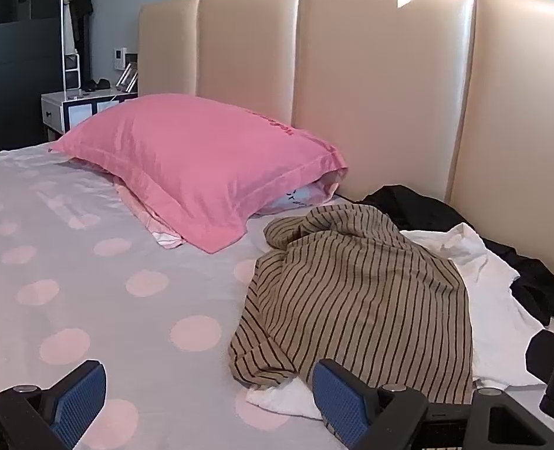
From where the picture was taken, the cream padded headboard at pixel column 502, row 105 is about 65.4 cm away.
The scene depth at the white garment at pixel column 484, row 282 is 58.5 cm.
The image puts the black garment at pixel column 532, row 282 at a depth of 61.4 cm.
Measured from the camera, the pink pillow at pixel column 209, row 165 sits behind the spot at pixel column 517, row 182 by 13.8 cm.
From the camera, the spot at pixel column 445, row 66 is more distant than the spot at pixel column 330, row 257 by 13.3 cm.
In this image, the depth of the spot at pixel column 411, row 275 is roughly 52.2 cm.
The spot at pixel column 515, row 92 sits 62.8 cm from the camera.
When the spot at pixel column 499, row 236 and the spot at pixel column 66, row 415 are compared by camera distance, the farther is the spot at pixel column 499, row 236.
